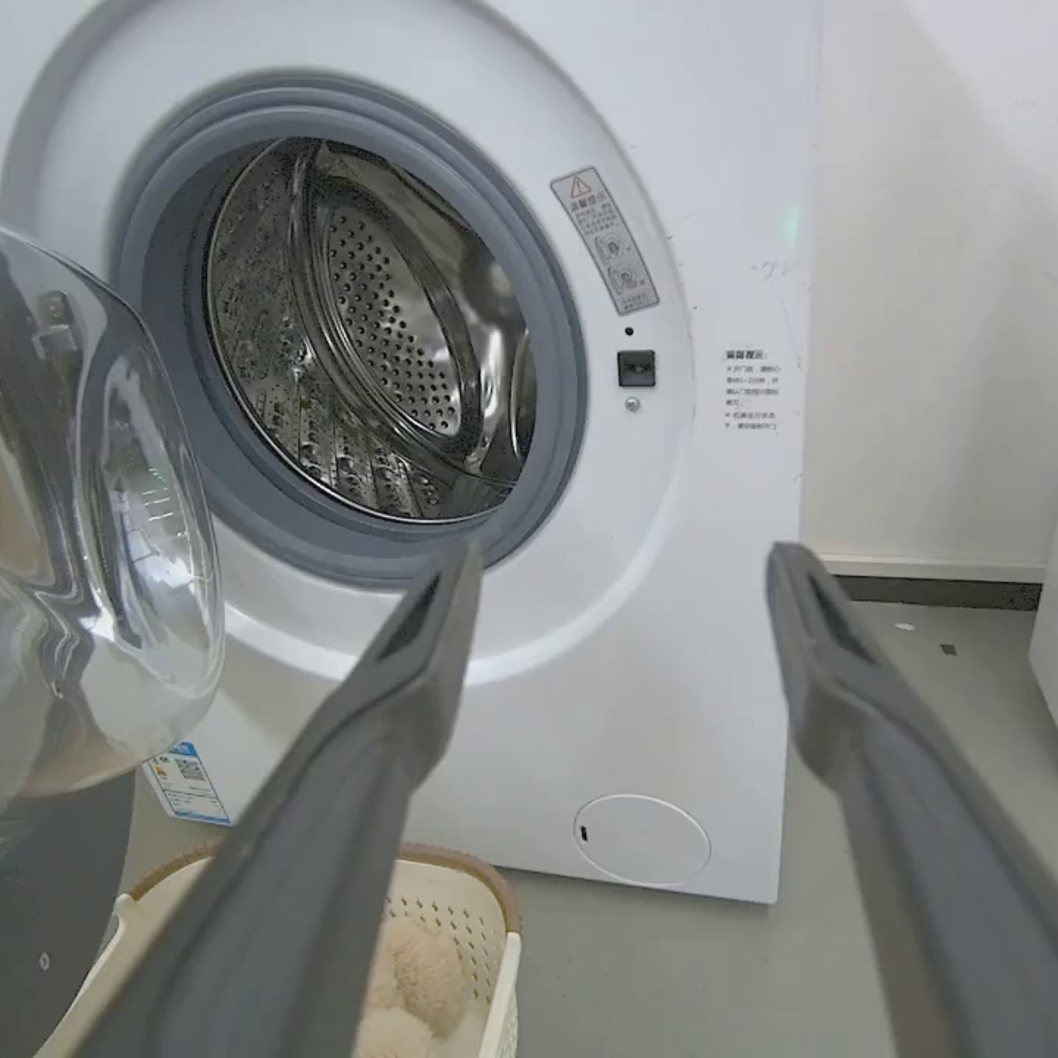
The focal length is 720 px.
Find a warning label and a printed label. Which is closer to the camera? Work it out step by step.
Warning label: pixel (584, 196), depth: about 39.3 cm
Printed label: pixel (178, 773), depth: about 68.2 cm
Depths: 39.3 < 68.2
Answer: warning label
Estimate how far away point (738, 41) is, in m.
0.333
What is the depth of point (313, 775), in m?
0.073
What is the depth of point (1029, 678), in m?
0.863
